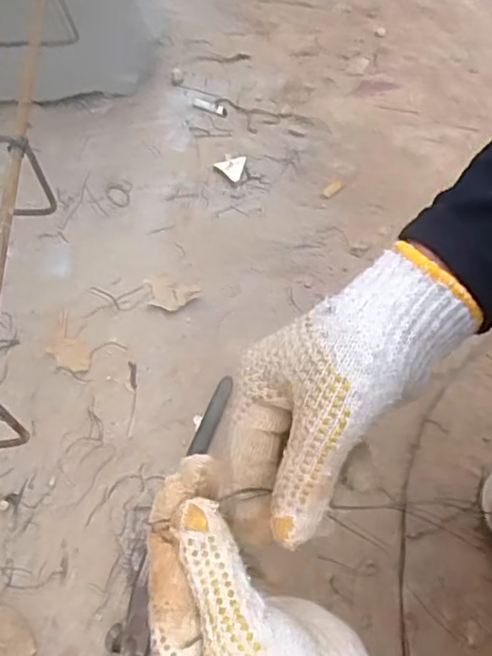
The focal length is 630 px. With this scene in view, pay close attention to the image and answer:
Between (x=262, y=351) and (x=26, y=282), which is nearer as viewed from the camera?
(x=262, y=351)

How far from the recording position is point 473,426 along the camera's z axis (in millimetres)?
513

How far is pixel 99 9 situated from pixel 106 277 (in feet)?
0.882

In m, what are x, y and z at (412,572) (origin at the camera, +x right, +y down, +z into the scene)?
(0.123, 0.180, 0.471)

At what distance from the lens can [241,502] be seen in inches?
12.01

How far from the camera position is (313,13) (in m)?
0.764

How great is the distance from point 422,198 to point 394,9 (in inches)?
10.99

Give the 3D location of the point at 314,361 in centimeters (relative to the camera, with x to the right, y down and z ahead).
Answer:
(2.9, 1.4, 27.1)

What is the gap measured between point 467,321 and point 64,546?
371 millimetres

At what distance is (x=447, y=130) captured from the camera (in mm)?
651

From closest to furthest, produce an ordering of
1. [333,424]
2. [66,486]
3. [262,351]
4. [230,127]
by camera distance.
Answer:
[333,424], [262,351], [66,486], [230,127]

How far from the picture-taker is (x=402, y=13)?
0.732 m

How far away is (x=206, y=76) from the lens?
0.723 metres

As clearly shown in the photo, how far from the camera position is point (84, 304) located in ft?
1.989

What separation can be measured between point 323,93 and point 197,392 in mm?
373

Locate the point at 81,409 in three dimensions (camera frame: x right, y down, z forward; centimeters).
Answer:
(-14.4, 7.1, 55.6)

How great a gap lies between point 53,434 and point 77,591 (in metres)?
0.131

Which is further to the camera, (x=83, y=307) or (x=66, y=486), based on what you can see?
(x=83, y=307)

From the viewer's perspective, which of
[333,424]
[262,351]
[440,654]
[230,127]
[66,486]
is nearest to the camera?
[333,424]

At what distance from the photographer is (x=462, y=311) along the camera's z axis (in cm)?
27.4

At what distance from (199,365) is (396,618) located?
253 mm

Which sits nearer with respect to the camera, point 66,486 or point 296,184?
point 66,486

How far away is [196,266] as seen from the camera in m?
0.615
